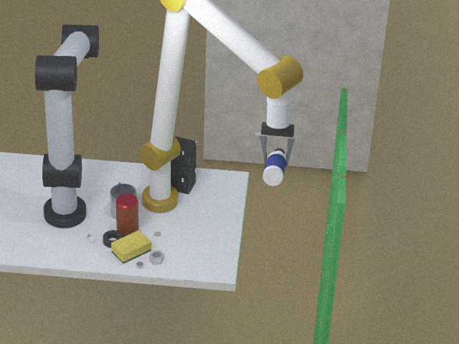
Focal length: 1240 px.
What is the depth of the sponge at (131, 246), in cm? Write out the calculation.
True span ≈ 10.9 cm
Opposite edges: (114, 254), (148, 239)
Span in pixels = sqrt((148 - 114)^2 + (254 - 239)^2) = 37 px
Distance = focal length * true span / span in pixels = 1240 * 10.9 / 37 = 365.3 cm
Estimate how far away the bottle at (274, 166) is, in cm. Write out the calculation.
True span ≈ 5.0 cm
Opposite edges: (266, 164), (284, 169)
Span in pixels = sqrt((284 - 266)^2 + (169 - 164)^2) = 19 px
Distance = focal length * true span / span in pixels = 1240 * 5.0 / 19 = 326.3 cm
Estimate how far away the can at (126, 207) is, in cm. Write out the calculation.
True span ≈ 12.4 cm
Opposite edges: (126, 193), (127, 234)
Span in pixels = sqrt((127 - 126)^2 + (234 - 193)^2) = 41 px
Distance = focal length * true span / span in pixels = 1240 * 12.4 / 41 = 375.0 cm
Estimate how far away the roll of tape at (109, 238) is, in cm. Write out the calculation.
True span ≈ 6.2 cm
Opposite edges: (103, 244), (118, 231)
Span in pixels = sqrt((118 - 103)^2 + (244 - 231)^2) = 20 px
Distance = focal length * true span / span in pixels = 1240 * 6.2 / 20 = 384.4 cm
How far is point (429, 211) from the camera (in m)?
5.050
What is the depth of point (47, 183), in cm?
361.7
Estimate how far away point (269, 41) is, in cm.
486.8
